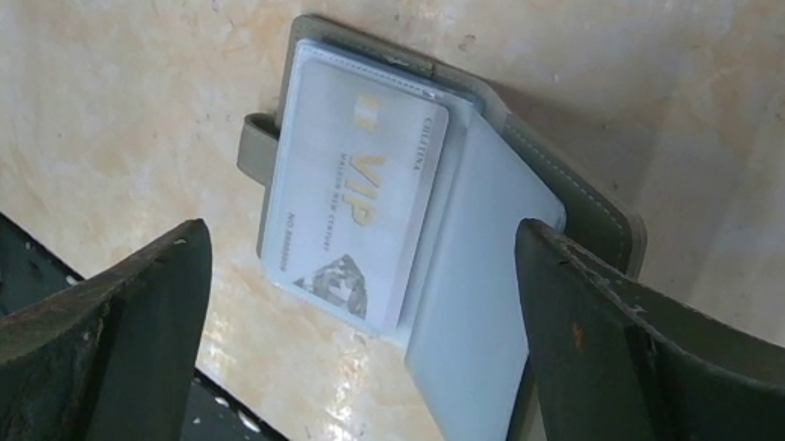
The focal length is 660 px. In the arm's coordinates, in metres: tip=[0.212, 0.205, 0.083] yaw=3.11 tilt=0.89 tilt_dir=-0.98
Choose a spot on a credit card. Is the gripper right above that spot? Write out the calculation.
Credit card: at (359, 140)
Where the gripper would land: (467, 185)
Error right in the image ≈ -0.042 m
Error up in the image ≈ 0.008 m
Image right, in the arm's axes = (cos(yaw), sin(yaw)) = (cos(3.11), sin(3.11)) = (-1.000, 0.032)
Image up, in the arm's axes = (-sin(yaw), cos(yaw)) = (-0.032, -1.000)
Move = error right × image right + error up × image up = -0.042 × (-1.000, 0.032) + 0.008 × (-0.032, -1.000) = (0.042, -0.009) m
Target = tip + move = (0.212, 0.205) + (0.042, -0.009) = (0.254, 0.196) m
Length of the move = √(0.042² + (-0.009)²) = 0.043 m
Lined up (within 0.02 m)? 0.043 ≥ 0.02, so no
